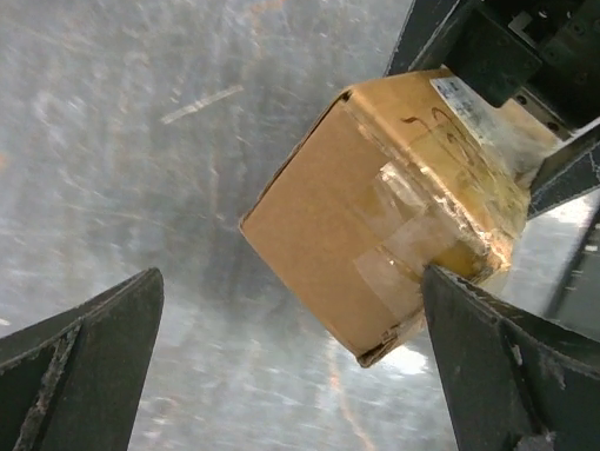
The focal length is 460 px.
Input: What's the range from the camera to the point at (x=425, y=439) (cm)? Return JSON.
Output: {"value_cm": 36.2}
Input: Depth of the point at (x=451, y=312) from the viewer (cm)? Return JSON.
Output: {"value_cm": 12.7}
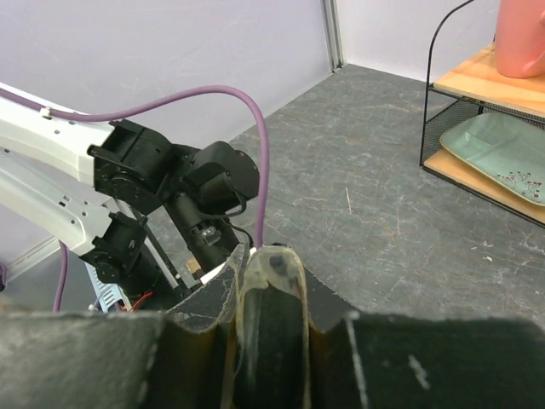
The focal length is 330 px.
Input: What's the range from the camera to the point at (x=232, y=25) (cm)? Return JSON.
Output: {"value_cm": 78.5}
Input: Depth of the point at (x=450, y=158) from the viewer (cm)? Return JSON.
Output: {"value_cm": 57.7}
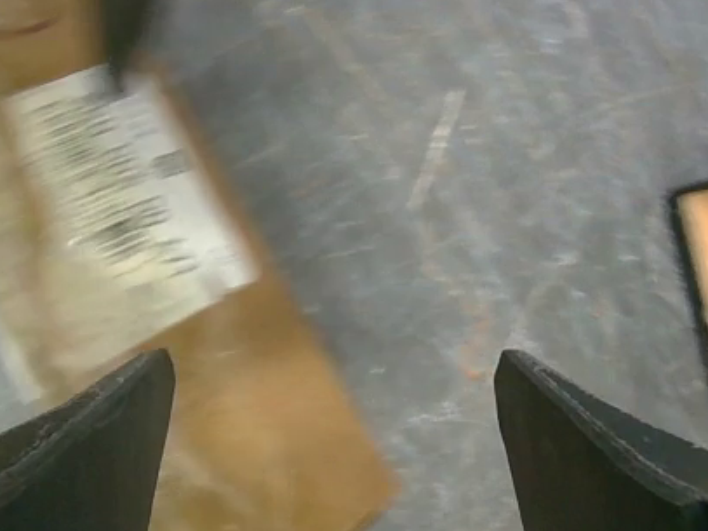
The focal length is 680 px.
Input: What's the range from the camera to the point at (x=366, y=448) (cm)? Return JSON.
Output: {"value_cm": 20.8}
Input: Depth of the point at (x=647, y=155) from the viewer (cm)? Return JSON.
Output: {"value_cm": 38.0}
